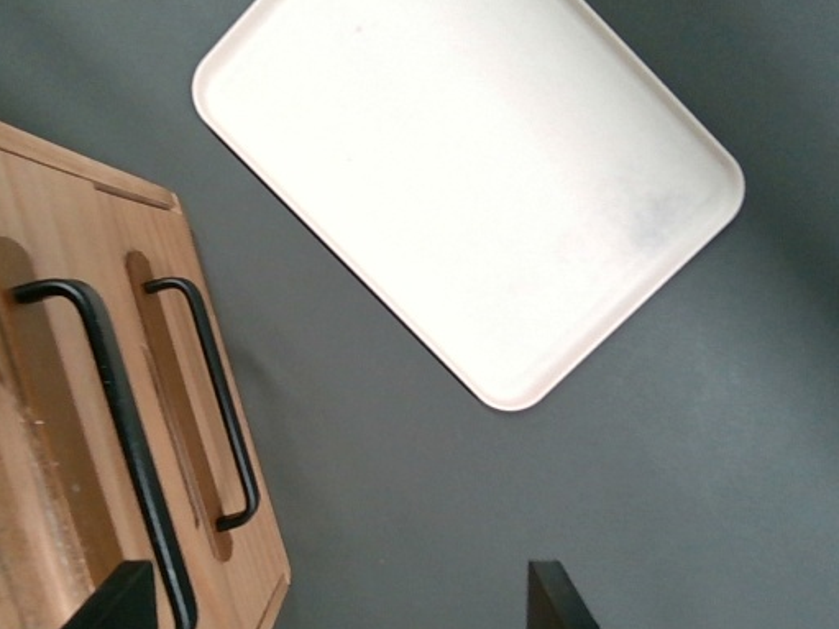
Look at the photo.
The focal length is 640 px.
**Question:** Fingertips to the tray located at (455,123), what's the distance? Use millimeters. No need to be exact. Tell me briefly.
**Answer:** Looks like 422 millimetres.

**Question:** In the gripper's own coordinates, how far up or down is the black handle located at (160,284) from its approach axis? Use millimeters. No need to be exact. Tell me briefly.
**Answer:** You'd move 66 millimetres up.

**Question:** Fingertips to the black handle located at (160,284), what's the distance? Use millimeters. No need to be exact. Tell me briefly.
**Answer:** Looks like 289 millimetres.

